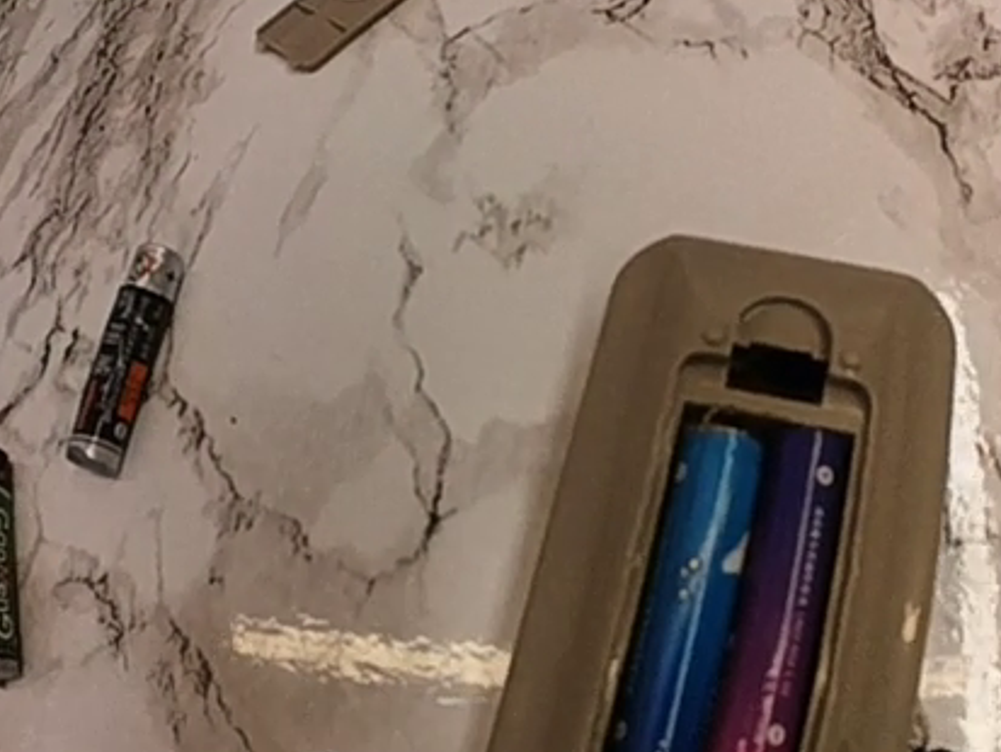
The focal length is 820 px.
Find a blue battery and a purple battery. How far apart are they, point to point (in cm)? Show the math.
Blue battery: pixel (662, 724), depth ≈ 8.4 cm
Purple battery: pixel (786, 580), depth ≈ 9.0 cm
Gap in the image plane ≈ 2.0 cm
Depth gap = 9.0 − 8.4 = 0.6 cm
Straight-line distance = √(gap in the image plane² + depth gap²) = √(2.0² + 0.6²) = 2.1 cm
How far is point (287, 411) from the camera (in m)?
0.13
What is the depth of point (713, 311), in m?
0.10
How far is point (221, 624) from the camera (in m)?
0.11
